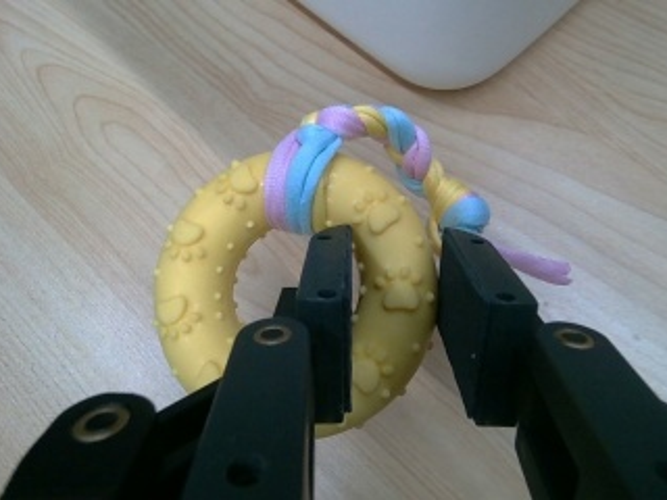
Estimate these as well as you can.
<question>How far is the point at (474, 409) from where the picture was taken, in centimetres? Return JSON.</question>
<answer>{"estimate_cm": 7.9}</answer>
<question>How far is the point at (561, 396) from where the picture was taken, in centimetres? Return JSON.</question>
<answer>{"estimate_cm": 6.0}</answer>
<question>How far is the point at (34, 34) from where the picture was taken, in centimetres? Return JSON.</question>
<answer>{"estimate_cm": 23.3}</answer>
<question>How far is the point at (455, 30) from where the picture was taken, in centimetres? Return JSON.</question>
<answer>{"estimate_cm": 15.6}</answer>
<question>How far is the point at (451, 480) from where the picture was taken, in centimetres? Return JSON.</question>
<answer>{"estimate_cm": 14.8}</answer>
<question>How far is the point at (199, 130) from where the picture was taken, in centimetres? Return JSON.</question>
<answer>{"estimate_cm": 20.3}</answer>
